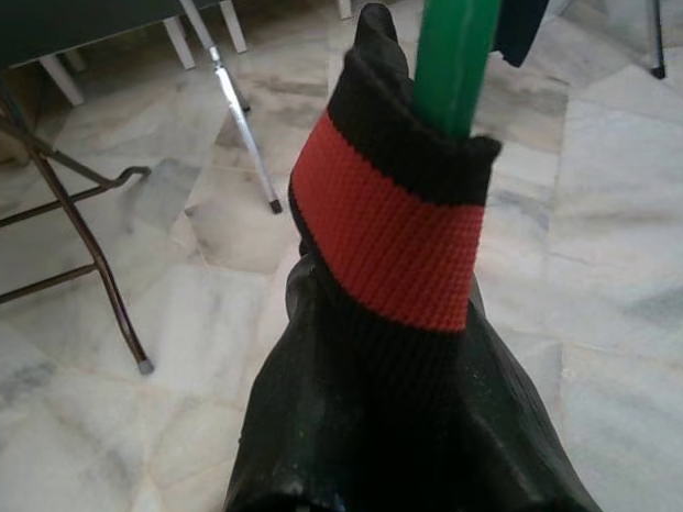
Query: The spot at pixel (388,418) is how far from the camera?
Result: 2.4 inches
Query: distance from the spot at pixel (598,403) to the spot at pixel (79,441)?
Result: 35.7 inches
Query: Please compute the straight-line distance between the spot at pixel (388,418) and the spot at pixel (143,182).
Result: 48.5 inches
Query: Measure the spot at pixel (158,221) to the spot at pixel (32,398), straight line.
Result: 17.5 inches
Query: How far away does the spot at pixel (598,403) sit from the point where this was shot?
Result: 28.4 inches
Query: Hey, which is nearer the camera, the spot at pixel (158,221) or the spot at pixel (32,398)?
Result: the spot at pixel (32,398)
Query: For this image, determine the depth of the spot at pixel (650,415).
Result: 27.4 inches
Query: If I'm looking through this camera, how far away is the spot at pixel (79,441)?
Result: 31.3 inches
